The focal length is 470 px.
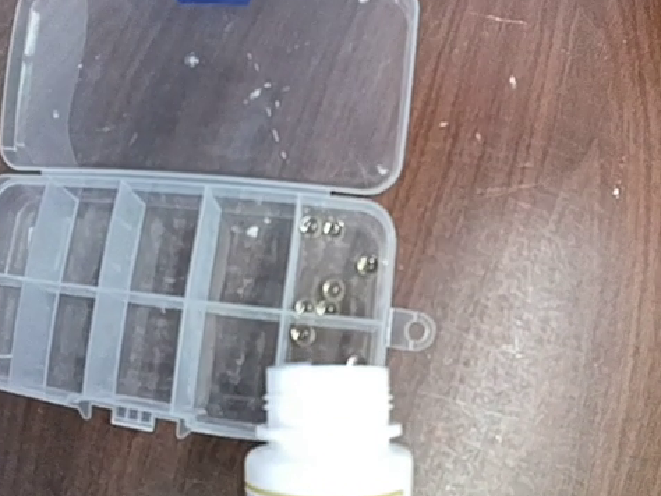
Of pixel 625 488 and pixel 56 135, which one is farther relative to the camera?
pixel 56 135

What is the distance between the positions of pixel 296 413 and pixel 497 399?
0.248 ft

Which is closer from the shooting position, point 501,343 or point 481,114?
point 501,343

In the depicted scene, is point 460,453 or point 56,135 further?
point 56,135

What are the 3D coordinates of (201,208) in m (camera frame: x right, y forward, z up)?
(-0.039, 0.138, 0.012)

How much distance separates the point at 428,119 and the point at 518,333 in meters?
0.07

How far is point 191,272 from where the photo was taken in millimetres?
132

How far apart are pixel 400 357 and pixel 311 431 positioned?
0.06 metres

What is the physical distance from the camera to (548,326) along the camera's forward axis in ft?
0.44

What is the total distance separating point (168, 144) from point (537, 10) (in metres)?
0.16

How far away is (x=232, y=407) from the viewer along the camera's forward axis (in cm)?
12.5

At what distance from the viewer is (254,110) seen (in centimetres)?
15.0

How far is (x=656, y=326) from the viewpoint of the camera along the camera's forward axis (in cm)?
13.6

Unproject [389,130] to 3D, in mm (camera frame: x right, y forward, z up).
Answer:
(19, 150, 39)

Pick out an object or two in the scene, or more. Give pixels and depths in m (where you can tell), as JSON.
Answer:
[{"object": "clear organizer box", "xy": [144, 310]}, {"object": "uncapped small white bottle", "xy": [327, 459], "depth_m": 0.074}]

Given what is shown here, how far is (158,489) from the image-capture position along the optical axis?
0.12 meters

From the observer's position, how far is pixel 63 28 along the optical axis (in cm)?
16.0

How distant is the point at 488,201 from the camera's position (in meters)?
0.14
